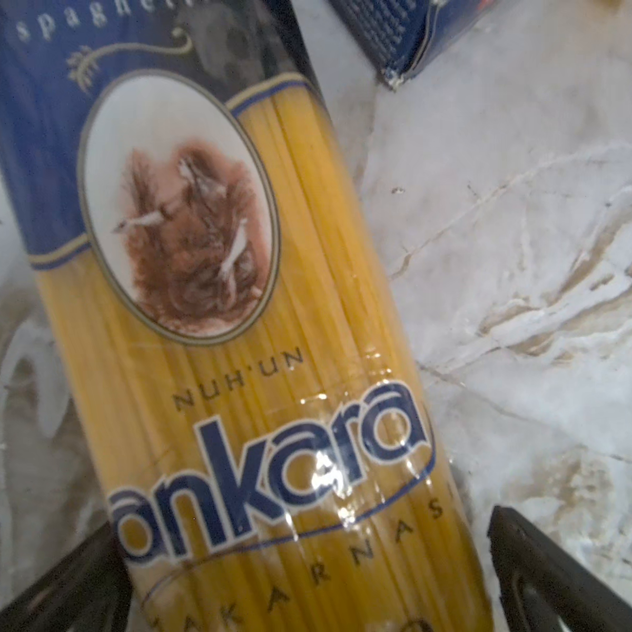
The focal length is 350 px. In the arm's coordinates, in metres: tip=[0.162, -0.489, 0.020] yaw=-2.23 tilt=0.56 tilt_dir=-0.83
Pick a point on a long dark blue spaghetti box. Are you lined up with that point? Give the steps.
Long dark blue spaghetti box: pixel (404, 31)
Going straight down, the gripper lands at: (312, 538)
Offset right in the picture ≈ 0.023 m
Offset up in the picture ≈ 0.123 m
Picture right, in the arm's axes = (cos(yaw), sin(yaw)) = (cos(-2.23), sin(-2.23)) = (-0.612, -0.790)
Picture up, in the arm's axes = (-sin(yaw), cos(yaw)) = (0.790, -0.612)
Move = offset right * picture right + offset up * picture up = 0.023 * (-0.612, -0.790) + 0.123 * (0.790, -0.612) = (0.083, -0.093) m
Goal = tip + move = (0.162, -0.489) + (0.083, -0.093) = (0.245, -0.582) m
Distance to move = sqrt(0.083^2 + (-0.093)^2) = 0.125 m
Lined up (within 0.02 m)? 0.125 >= 0.02, so no
